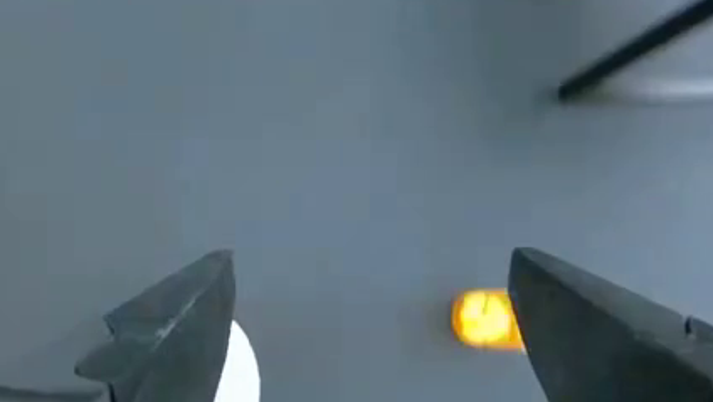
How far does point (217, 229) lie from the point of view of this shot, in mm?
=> I'd say 226 millimeters.
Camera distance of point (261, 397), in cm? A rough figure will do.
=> About 22 centimeters from the camera.
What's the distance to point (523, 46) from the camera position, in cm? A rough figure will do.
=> The camera is 30 centimeters from point (523, 46).
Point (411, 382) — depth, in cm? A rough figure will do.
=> Estimated at 24 centimeters.
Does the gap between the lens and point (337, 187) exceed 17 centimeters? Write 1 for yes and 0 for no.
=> 1
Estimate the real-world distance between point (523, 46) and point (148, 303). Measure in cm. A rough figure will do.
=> Best guess: 27 centimeters.
